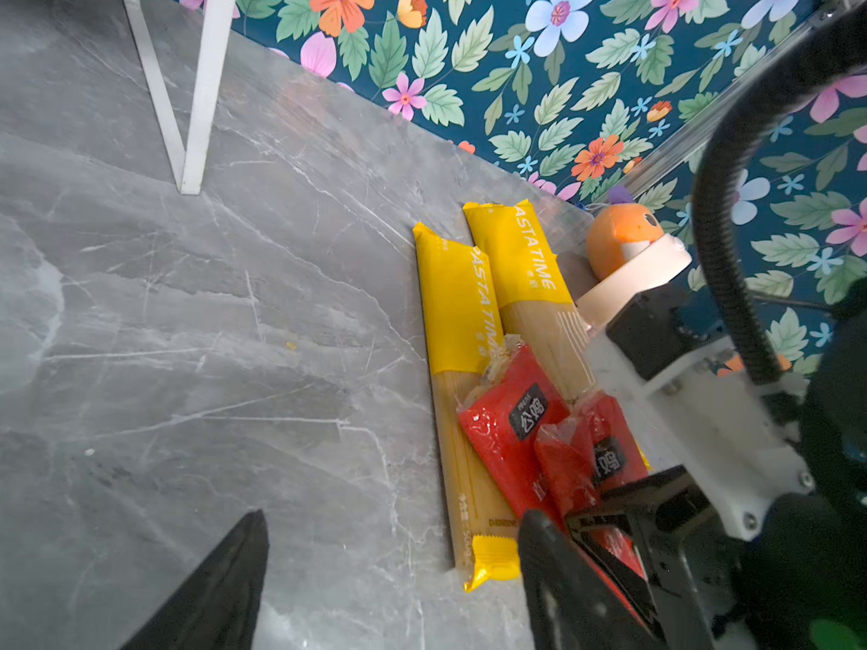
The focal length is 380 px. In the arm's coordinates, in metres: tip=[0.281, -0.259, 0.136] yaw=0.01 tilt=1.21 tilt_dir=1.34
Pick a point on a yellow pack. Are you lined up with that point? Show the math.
Yellow pack: at (462, 322)
Spot straight below the gripper: (253, 586)
Gap right in the image ≈ 0.124 m
Gap up in the image ≈ 0.174 m
Image right, in the arm's axes = (cos(yaw), sin(yaw)) = (cos(0.01), sin(0.01)) = (1.000, 0.010)
Image up, in the arm's axes = (-sin(yaw), cos(yaw)) = (-0.010, 1.000)
Move = gap right × image right + gap up × image up = 0.124 × (1.000, 0.010) + 0.174 × (-0.010, 1.000) = (0.122, 0.175) m
New position = tip + move = (0.281, -0.259) + (0.122, 0.175) = (0.403, -0.084) m
Distance to move = √(0.122² + 0.175²) = 0.213 m
Lined up (within 0.02 m)? 0.213 ≥ 0.02, so no
